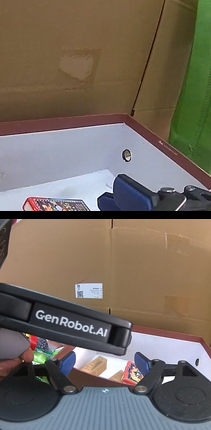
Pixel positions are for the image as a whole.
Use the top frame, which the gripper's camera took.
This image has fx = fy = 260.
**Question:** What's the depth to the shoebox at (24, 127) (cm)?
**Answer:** Approximately 29.1 centimeters.

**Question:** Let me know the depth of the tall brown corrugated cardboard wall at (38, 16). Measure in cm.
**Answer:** The tall brown corrugated cardboard wall at (38, 16) sits about 26.5 centimeters away.

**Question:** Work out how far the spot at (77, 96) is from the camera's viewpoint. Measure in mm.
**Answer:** Depth: 366 millimeters.

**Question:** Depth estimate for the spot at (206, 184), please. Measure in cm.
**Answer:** About 29.2 centimeters from the camera.

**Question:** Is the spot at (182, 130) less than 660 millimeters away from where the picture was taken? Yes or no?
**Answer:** Yes.

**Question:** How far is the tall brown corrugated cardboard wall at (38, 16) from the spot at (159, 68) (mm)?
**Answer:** 276 millimeters

